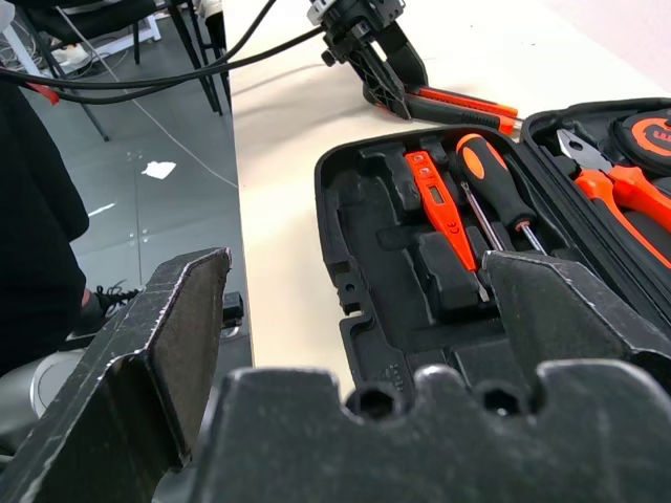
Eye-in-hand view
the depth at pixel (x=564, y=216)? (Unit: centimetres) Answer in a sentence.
From the viewpoint of this photo, pixel (x=564, y=216) is 23.6 cm away.
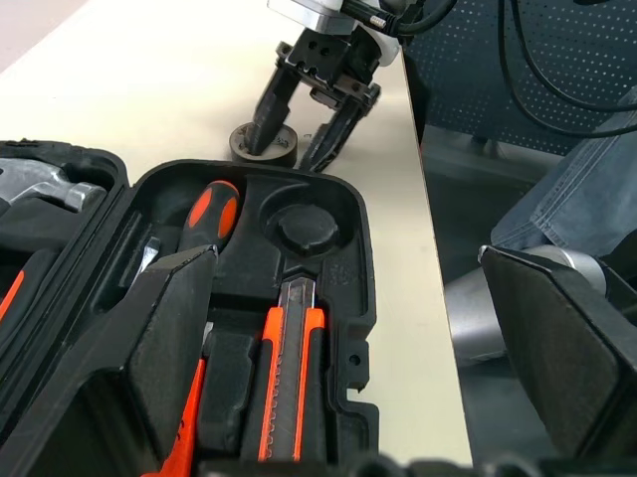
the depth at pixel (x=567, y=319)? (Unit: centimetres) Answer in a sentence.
From the viewpoint of this photo, pixel (x=567, y=319) is 7.0 cm away.
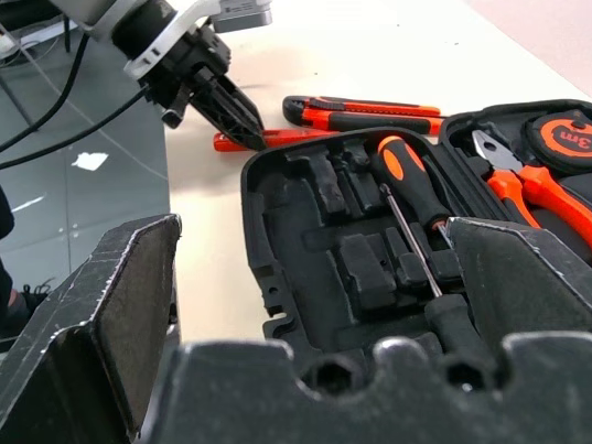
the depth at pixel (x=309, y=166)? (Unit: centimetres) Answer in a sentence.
From the viewpoint of this photo, pixel (x=309, y=166) is 31.0 cm away.
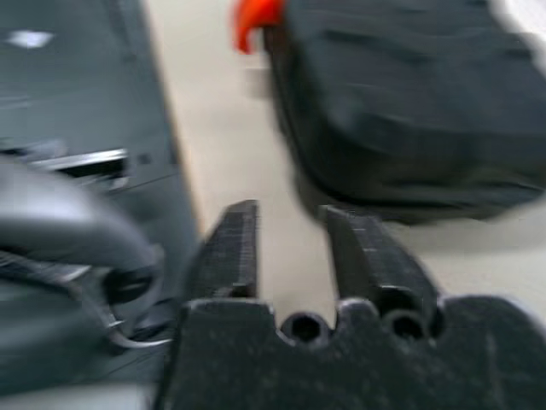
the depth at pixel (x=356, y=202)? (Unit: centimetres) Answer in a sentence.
From the viewpoint of this photo, pixel (x=356, y=202) is 16.0 cm away.
